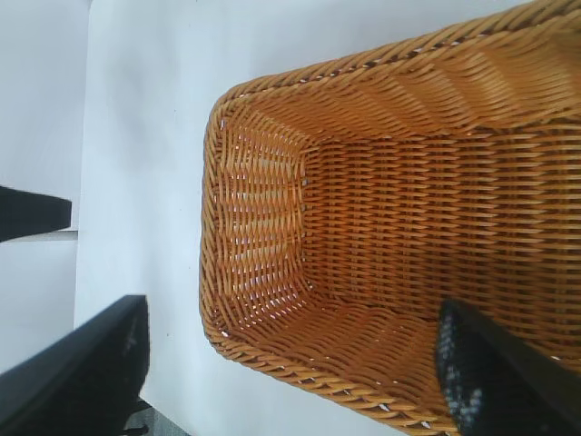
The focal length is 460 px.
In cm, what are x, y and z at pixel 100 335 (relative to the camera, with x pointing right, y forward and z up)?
(-3.9, 9.5, -2.6)

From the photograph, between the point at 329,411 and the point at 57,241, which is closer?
the point at 329,411

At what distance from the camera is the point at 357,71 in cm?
25.1

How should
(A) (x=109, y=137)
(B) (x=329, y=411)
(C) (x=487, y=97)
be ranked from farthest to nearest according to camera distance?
(A) (x=109, y=137)
(B) (x=329, y=411)
(C) (x=487, y=97)

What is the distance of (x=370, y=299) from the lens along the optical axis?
1.080ft

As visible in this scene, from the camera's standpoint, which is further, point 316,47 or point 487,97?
point 316,47

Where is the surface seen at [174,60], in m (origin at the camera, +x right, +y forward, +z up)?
(-0.135, 0.533, 0.167)

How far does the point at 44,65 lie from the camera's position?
27.56 inches

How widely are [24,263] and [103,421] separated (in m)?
0.718

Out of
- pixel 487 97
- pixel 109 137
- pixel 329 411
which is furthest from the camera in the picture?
pixel 109 137

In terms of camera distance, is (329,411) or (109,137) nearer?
(329,411)

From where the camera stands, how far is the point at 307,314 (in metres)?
0.337

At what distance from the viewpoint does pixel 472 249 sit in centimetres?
28.2

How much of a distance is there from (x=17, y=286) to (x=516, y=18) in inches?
29.35

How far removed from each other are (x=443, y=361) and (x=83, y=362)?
82mm

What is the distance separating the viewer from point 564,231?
9.85 inches

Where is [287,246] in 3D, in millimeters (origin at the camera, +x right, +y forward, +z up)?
(-5, 373, -32)

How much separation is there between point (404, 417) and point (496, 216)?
0.424 feet

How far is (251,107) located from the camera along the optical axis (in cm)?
31.8

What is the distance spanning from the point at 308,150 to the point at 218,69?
6.48 inches

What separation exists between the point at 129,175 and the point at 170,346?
223 mm

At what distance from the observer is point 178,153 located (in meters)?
0.520

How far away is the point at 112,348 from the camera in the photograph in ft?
0.323
